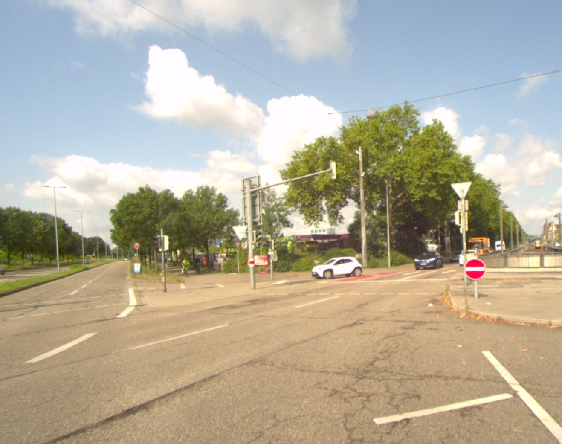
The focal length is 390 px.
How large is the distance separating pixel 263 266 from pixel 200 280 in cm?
705

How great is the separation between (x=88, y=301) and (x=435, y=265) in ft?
84.2

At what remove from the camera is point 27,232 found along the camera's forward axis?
284 ft

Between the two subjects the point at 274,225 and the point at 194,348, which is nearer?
the point at 194,348

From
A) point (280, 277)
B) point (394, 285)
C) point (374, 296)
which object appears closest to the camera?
point (374, 296)

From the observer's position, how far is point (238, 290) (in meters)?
22.5

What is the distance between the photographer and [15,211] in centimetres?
8617

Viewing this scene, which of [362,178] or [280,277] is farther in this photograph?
[362,178]

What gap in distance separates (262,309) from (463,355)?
8174mm

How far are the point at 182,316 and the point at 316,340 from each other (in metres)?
6.43

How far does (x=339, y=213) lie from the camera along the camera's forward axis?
37.7 m

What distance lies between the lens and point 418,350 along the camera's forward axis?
6.93 metres

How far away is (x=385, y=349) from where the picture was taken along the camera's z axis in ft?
23.6

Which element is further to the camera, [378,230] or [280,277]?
[378,230]

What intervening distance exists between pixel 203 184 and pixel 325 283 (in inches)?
1094

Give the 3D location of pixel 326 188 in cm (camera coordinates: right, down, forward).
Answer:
(441, -300, 3529)

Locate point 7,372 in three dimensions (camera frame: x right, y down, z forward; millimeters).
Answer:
(-4617, 2670, 7736)

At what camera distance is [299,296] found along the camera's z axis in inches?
666

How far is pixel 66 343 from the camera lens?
10.2 meters

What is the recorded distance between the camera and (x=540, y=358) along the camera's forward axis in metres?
5.64

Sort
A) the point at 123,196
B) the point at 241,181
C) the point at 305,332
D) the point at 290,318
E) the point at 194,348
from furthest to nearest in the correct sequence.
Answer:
the point at 123,196 → the point at 241,181 → the point at 290,318 → the point at 305,332 → the point at 194,348

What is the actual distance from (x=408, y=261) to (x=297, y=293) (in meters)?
22.8

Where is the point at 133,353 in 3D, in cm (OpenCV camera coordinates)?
(-282, 266, 836)
